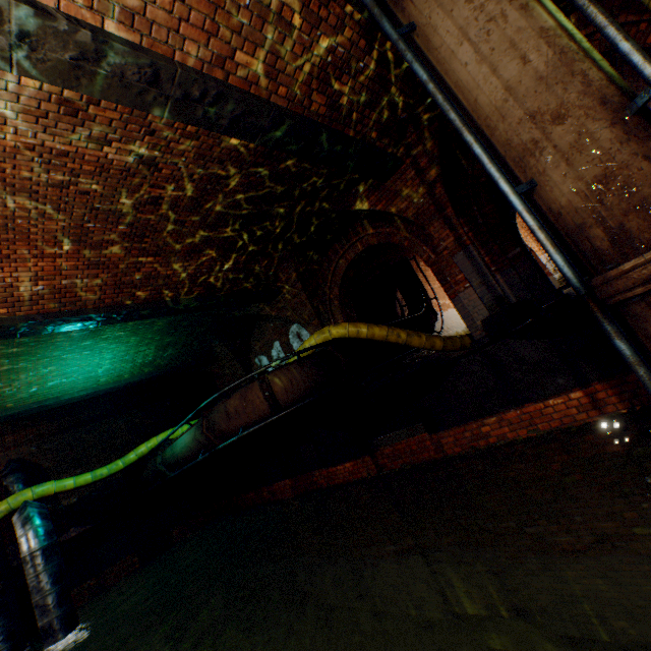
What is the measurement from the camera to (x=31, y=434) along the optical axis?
469 inches

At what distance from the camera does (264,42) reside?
12.2ft

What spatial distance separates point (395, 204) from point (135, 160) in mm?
5260

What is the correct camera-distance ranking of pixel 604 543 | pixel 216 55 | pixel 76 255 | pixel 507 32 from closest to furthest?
pixel 507 32, pixel 216 55, pixel 604 543, pixel 76 255

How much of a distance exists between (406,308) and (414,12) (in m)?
11.6

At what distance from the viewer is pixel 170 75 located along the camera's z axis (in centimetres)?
334

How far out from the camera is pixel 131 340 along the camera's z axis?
930 cm

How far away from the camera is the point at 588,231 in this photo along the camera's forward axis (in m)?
2.74

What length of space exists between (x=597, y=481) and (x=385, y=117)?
21.6 feet

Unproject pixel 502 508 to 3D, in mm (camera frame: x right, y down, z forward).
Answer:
(3010, 3096, 5520)

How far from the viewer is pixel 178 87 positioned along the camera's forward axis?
348cm

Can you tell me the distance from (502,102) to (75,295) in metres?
7.14

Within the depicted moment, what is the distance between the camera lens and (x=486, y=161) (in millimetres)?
3021

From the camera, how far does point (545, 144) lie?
279cm

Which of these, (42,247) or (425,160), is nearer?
(42,247)

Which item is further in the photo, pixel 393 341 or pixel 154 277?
pixel 393 341

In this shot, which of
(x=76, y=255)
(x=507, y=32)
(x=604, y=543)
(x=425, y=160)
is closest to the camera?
(x=507, y=32)

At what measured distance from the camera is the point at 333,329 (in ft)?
27.7

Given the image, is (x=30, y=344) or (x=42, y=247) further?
(x=30, y=344)

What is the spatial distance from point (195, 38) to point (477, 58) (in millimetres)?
2792

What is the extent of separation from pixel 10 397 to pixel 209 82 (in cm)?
963

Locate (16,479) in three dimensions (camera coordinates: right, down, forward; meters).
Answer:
(-10.22, 5.10, 10.77)

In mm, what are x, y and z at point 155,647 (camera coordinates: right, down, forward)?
(-5312, 10037, 10148)
